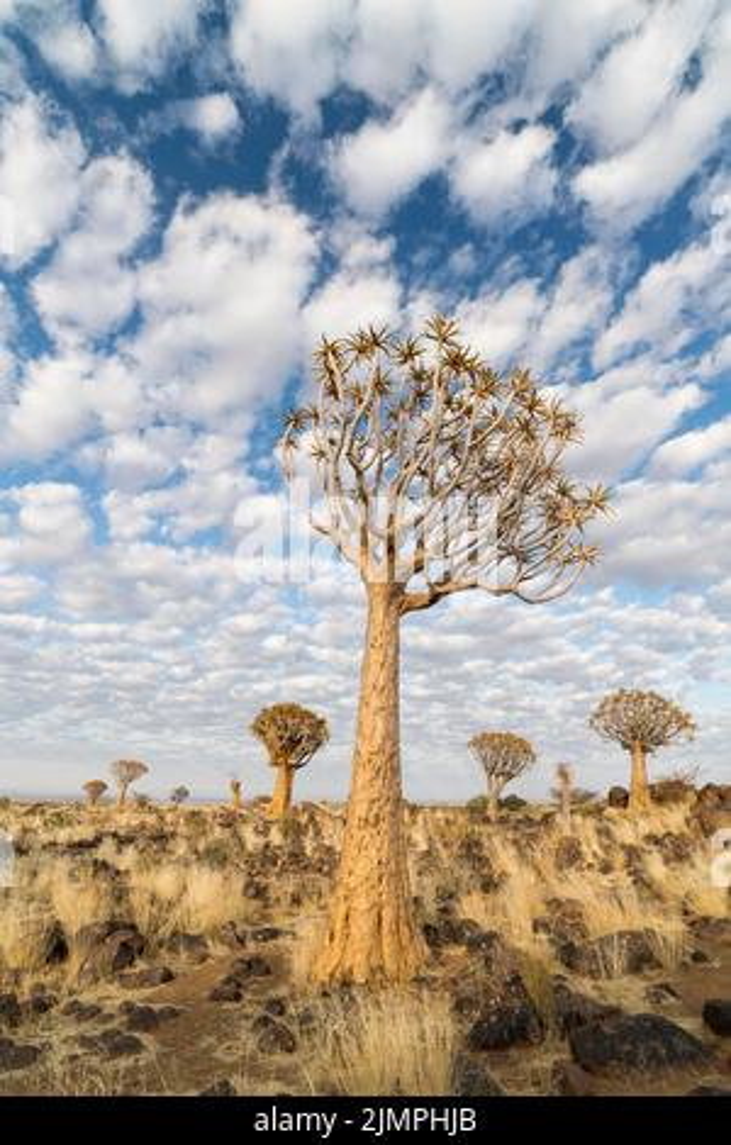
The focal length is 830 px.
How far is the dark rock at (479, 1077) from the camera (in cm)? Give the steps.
Endpoints: (453, 1089), (503, 1089)
Physical size: about 27.4 cm
Apparent size = 503 - 453 = 50 px
Depth = focal length * physical size / apparent size = 830 * 27.4 / 50 = 454.8 cm
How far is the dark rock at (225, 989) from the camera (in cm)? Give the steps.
Endpoints: (208, 995), (243, 995)
Physical size: about 29.4 cm
Apparent size = 243 - 208 = 35 px
Depth = focal length * physical size / apparent size = 830 * 29.4 / 35 = 697.2 cm
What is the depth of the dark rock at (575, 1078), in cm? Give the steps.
Endpoints: (551, 1081), (592, 1082)
Physical size: about 23.2 cm
Apparent size = sqrt((592 - 551)^2 + (1082 - 1081)^2) = 41 px
Depth = focal length * physical size / apparent size = 830 * 23.2 / 41 = 469.7 cm
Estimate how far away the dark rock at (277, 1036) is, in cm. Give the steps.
Endpoints: (253, 1034), (294, 1034)
Physical size: about 27.6 cm
Apparent size = 294 - 253 = 41 px
Depth = focal length * physical size / apparent size = 830 * 27.6 / 41 = 558.7 cm
